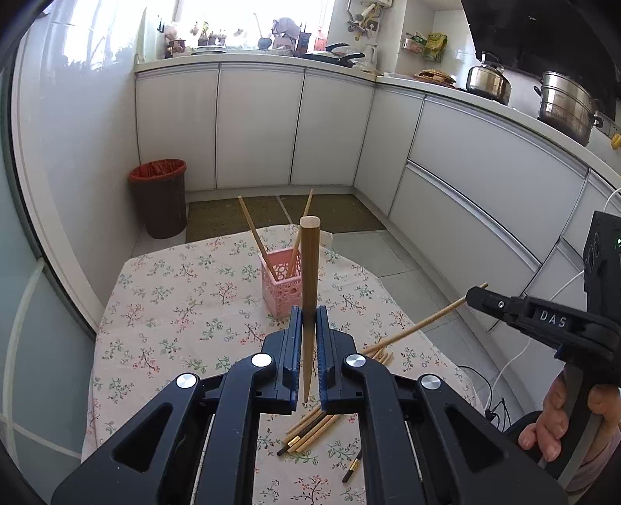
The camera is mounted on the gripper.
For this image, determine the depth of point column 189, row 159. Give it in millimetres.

~1017 mm

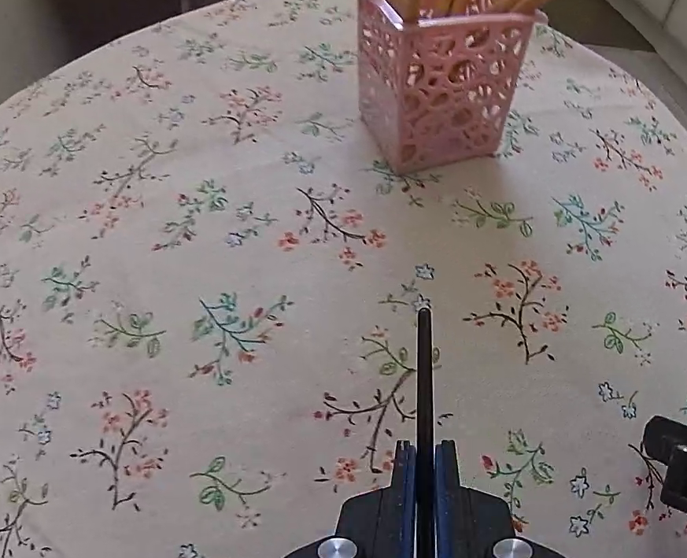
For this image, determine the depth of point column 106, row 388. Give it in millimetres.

~213 mm

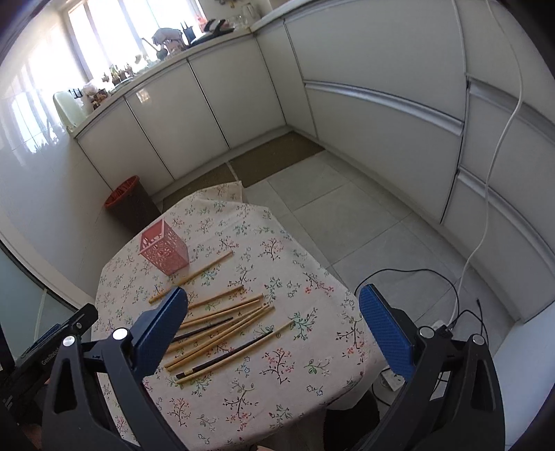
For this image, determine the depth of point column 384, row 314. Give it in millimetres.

~82 mm

